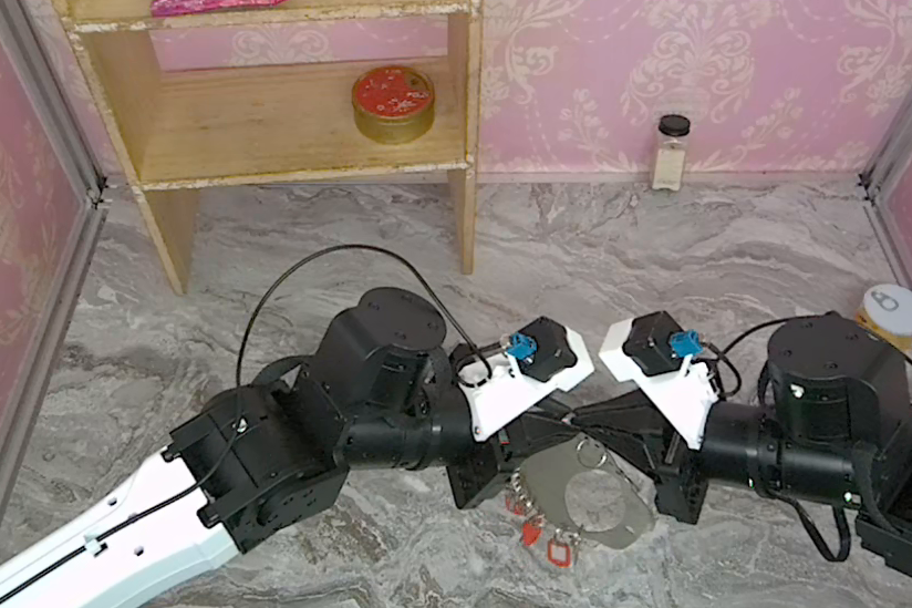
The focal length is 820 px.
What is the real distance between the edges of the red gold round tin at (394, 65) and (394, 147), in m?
0.105
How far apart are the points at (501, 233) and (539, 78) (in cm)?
22.2
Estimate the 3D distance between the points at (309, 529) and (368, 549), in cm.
6.8
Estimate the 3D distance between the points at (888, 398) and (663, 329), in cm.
12.9
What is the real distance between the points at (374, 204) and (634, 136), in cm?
39.3
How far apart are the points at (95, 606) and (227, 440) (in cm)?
10.6
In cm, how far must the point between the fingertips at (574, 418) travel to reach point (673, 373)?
12.9
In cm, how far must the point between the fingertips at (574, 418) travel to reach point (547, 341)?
14.0
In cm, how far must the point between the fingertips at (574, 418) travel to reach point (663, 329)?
14.0
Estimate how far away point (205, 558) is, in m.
0.455
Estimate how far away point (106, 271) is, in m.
1.131
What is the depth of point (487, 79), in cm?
113.9
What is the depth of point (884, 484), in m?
0.477
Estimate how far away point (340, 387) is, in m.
0.480
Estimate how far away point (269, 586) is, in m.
0.857
